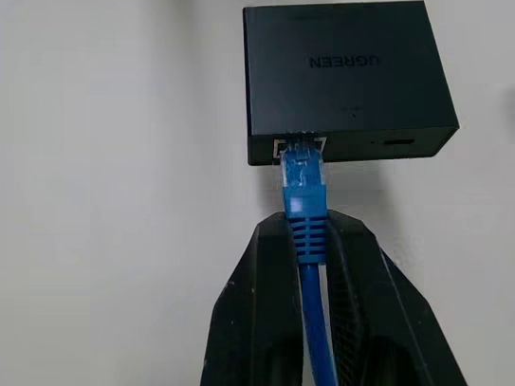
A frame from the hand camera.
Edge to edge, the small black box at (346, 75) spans 0.053 m.
